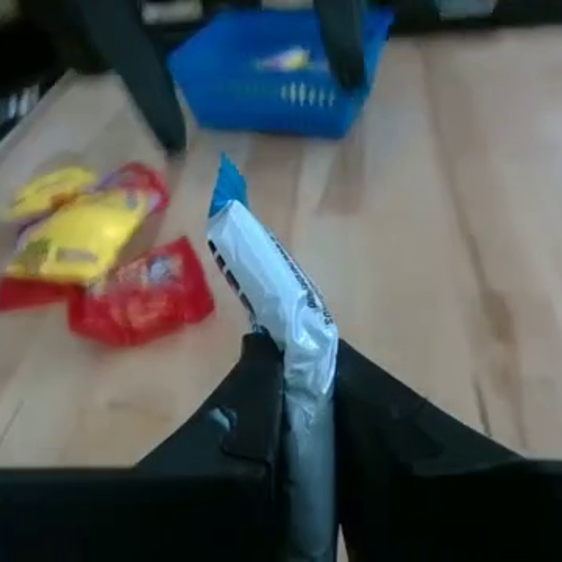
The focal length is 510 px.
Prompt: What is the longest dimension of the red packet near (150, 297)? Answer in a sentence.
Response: In real life, the red packet near (150, 297) is about 7.3 centimetres long.

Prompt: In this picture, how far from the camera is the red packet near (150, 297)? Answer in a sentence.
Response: Seen from the camera, the red packet near (150, 297) lies at a depth of 26.3 centimetres.

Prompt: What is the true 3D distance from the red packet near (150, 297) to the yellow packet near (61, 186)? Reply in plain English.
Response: Straight-line distance, the red packet near (150, 297) to the yellow packet near (61, 186): 12.3 centimetres.

